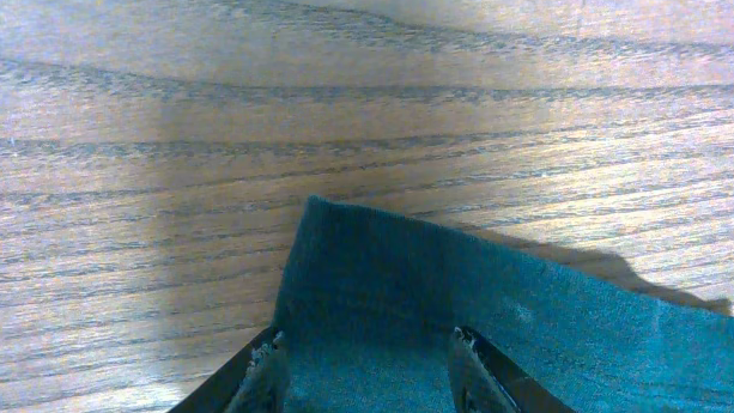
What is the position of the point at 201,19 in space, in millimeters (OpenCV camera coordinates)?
(-40, -45, 95)

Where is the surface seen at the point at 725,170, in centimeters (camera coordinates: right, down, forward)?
(9.8, -1.0, 10.5)

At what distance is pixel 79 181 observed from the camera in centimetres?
9.5

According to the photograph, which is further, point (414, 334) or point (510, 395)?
point (414, 334)

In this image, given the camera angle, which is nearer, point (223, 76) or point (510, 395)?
point (510, 395)

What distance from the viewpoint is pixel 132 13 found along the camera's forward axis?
9.3 centimetres

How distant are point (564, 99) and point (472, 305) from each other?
59 mm

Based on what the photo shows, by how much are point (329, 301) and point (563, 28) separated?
0.304ft

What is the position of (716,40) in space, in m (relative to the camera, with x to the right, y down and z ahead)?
(0.093, -0.044, 0.103)

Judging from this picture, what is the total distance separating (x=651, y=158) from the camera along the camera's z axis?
104 millimetres

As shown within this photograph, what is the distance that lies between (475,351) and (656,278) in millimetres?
64

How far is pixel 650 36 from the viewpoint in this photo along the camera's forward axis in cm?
10.1

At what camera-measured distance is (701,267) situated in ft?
0.350

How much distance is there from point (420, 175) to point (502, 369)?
4.9cm

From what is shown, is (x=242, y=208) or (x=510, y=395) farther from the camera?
(x=242, y=208)

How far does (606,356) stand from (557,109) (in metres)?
0.068

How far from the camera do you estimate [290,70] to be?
0.316 ft

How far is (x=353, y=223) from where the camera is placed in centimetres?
9.7

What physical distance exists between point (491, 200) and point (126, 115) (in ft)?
0.308

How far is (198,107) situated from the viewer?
0.314 ft

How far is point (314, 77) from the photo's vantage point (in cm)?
9.7
